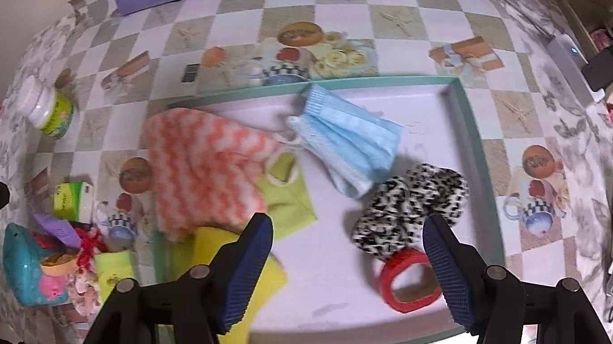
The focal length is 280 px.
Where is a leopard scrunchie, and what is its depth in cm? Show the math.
Pixel: (411, 204)
Edges: (357, 247), (460, 173)
Size in pixels = sqrt((460 - 357)^2 + (247 - 173)^2) = 127 px
Actual size ≈ 10.0 cm
Distance from the camera = focal length * actual size / size in pixels = 280 * 10.0 / 127 = 22.0 cm
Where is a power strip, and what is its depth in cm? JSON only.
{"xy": [569, 65], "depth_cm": 29.1}
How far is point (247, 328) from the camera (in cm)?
16.4
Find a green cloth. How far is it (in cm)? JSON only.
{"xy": [291, 200], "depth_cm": 22.7}
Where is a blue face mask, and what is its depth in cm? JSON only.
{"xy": [349, 142], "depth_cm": 23.0}
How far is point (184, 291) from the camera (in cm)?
6.1
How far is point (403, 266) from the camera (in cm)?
18.6
